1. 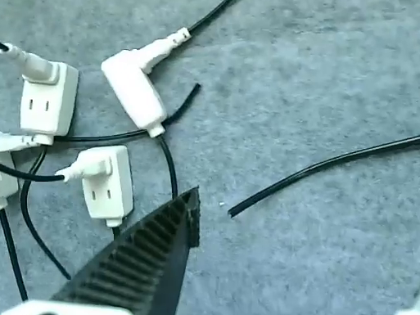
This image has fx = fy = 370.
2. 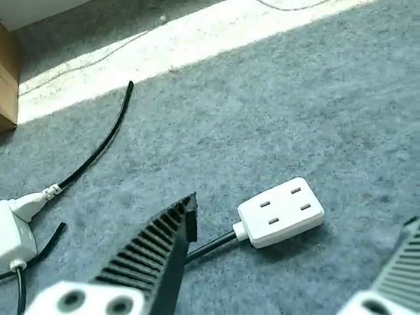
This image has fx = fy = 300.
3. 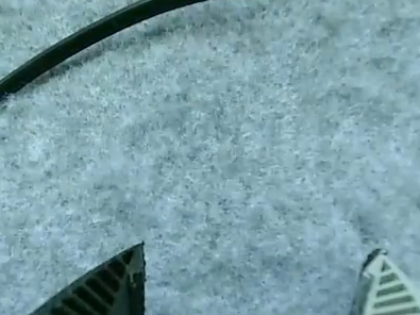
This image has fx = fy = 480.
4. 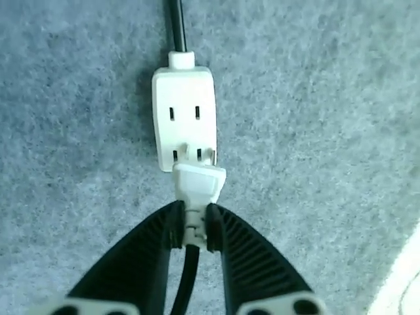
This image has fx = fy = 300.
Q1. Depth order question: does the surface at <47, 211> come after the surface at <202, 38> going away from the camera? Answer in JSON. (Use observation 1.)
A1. {"estimate": true}

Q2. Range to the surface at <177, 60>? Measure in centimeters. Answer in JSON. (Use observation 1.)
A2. {"estimate_cm": 24.6}

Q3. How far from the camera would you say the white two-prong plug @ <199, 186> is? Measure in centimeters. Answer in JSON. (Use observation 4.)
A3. {"estimate_cm": 13.4}

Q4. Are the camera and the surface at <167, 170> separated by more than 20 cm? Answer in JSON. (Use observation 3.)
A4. {"estimate": false}

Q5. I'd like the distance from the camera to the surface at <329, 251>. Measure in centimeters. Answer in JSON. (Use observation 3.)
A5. {"estimate_cm": 12.5}

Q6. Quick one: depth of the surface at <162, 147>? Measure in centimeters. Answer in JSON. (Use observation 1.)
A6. {"estimate_cm": 24.5}

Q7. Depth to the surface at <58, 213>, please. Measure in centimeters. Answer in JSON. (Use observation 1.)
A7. {"estimate_cm": 28.8}

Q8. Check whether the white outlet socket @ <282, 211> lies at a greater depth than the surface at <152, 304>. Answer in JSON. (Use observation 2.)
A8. {"estimate": true}

